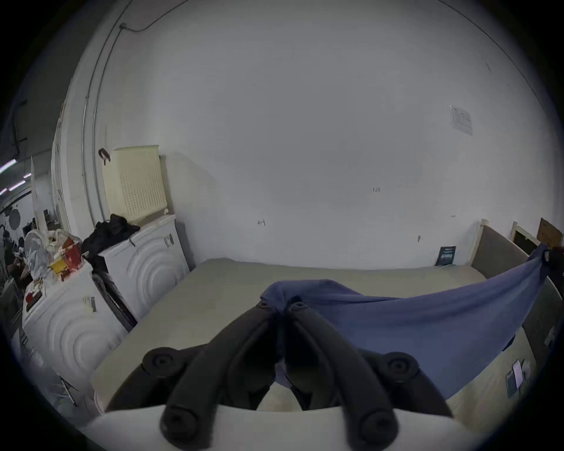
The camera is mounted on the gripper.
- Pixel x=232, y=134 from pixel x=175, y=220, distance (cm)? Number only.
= 77.5
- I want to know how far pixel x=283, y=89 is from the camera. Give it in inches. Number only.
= 26.4
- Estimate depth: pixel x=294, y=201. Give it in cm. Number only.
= 88.6
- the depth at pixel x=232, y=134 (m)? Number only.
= 0.813
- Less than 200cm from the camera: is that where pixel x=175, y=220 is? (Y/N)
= Y
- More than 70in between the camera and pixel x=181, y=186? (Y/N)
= N
